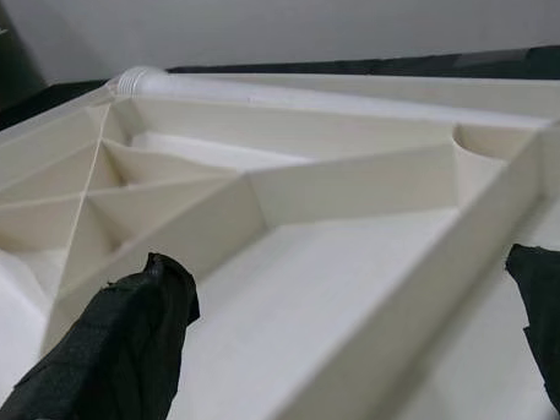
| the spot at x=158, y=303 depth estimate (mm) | 85 |
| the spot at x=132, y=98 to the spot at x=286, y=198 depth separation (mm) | 201 |
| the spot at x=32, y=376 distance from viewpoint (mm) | 67 |
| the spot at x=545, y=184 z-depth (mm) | 221 |
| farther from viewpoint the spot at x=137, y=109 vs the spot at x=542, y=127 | spot at x=137, y=109 |
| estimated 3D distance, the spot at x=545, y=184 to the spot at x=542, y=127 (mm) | 26 |
